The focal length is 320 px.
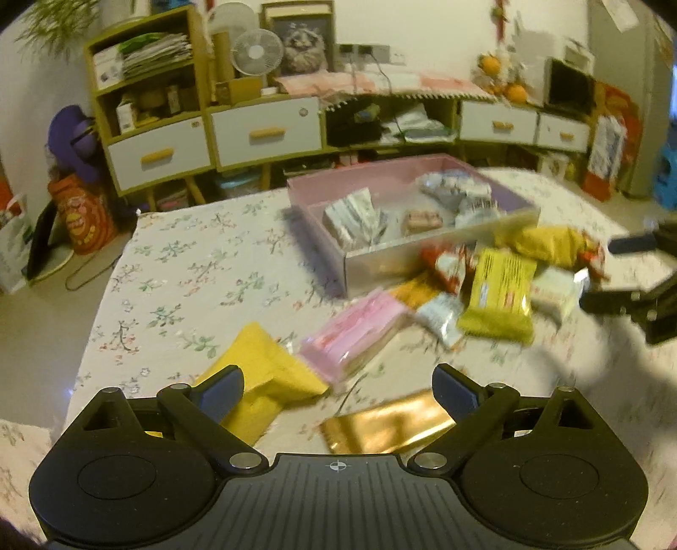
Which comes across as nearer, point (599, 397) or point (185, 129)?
point (599, 397)

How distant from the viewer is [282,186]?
3.812 ft

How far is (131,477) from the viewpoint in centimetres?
4.4

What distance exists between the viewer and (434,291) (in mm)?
263

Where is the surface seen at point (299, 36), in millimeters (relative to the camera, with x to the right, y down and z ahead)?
(-157, -1013, 940)

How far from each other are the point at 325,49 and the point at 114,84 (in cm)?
82.4

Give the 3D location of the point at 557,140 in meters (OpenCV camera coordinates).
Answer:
(1.109, -0.771, 1.182)

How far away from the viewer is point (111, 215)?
3.412ft

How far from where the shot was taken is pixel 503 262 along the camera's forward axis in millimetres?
251

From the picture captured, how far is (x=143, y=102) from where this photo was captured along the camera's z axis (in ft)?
2.756

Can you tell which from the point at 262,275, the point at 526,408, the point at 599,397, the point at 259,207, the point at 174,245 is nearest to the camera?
the point at 526,408

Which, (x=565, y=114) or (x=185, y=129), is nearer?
(x=185, y=129)

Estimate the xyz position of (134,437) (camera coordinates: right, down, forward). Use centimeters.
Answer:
(-4.8, 3.4, 5.7)

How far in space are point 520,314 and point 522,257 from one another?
10.1cm

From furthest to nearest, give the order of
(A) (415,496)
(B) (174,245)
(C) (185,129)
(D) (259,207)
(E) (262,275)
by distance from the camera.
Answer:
1. (C) (185,129)
2. (D) (259,207)
3. (B) (174,245)
4. (E) (262,275)
5. (A) (415,496)

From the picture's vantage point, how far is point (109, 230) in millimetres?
1040

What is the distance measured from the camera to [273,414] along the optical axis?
18.9 centimetres

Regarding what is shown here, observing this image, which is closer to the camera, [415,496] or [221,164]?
[415,496]

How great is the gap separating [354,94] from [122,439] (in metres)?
1.139

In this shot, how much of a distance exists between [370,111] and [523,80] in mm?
899

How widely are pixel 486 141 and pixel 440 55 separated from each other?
1.608 ft

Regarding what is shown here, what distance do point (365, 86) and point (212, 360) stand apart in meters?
1.066

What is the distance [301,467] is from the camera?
5.5cm
